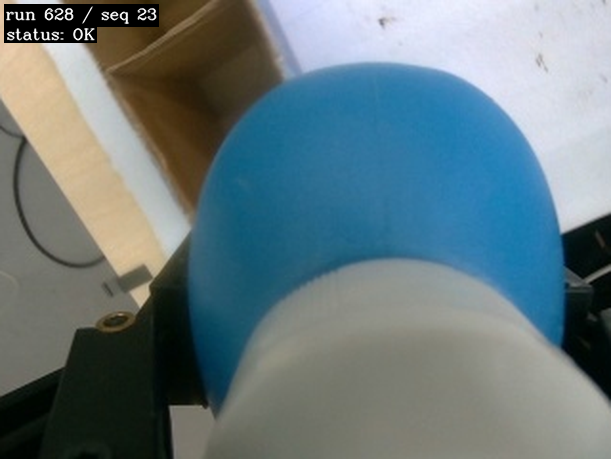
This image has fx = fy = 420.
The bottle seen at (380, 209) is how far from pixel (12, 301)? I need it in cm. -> Approximately 151.1 centimeters
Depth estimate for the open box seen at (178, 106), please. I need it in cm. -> Approximately 32.7 centimeters
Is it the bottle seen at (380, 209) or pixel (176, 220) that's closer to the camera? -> The bottle seen at (380, 209)
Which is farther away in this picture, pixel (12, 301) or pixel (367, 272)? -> Pixel (12, 301)
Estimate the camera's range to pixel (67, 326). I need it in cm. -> Approximately 126.2 centimeters
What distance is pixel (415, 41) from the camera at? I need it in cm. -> Approximately 37.3 centimeters
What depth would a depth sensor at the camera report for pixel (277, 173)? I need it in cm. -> Approximately 8.0 centimeters
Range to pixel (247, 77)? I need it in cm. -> Approximately 39.5 centimeters
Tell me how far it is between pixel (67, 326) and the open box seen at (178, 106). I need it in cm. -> Approximately 119.2 centimeters
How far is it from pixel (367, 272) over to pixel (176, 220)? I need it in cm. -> Approximately 41.0 centimeters
